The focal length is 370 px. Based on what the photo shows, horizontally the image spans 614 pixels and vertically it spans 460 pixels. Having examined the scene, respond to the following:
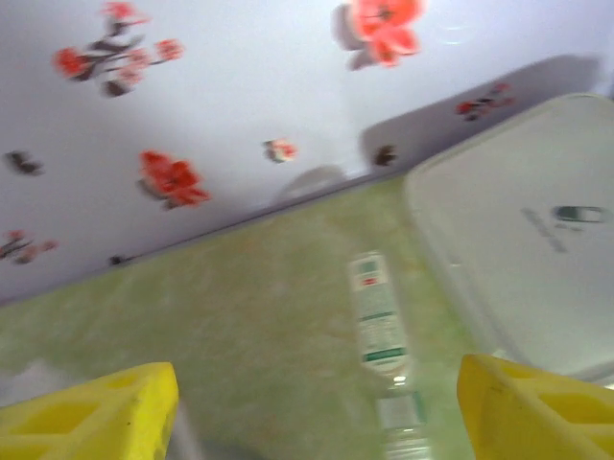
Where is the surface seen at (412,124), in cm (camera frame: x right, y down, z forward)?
(13.2, -13.8, 48.2)

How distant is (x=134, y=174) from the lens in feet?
1.62

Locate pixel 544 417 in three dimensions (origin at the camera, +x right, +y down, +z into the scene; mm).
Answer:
(39, 31, 61)

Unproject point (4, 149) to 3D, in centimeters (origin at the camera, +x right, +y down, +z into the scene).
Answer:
(-36.1, -9.5, 43.7)

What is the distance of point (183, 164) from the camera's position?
491 millimetres

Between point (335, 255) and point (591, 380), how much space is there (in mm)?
296

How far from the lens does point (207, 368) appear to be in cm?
48.0

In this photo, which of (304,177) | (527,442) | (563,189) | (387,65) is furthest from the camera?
(304,177)

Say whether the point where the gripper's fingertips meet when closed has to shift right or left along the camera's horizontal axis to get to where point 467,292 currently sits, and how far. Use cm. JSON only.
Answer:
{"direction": "right", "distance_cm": 14.0}

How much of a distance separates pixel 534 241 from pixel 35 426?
1.190ft

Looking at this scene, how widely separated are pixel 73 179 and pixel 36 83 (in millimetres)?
142

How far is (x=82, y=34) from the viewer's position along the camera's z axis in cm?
34.4

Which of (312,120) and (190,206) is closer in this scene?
(312,120)

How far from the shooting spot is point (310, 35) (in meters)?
0.37

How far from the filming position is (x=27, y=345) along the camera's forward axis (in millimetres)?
609

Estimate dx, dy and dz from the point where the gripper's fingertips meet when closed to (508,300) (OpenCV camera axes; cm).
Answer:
(16.7, 2.3, 22.1)

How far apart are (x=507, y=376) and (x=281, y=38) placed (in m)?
0.38

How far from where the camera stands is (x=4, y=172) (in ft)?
1.52

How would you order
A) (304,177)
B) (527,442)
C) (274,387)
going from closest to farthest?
(527,442)
(274,387)
(304,177)

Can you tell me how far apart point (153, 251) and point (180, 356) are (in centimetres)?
20.9

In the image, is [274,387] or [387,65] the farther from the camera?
[274,387]

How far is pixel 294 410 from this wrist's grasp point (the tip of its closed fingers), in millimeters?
366

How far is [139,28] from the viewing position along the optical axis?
1.136 ft

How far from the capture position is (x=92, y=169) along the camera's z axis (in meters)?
0.48

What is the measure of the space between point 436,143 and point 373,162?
0.290 ft

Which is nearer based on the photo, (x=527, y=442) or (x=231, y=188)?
(x=527, y=442)

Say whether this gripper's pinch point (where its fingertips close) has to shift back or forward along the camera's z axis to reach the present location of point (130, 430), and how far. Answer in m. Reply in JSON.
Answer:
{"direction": "back", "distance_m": 0.020}
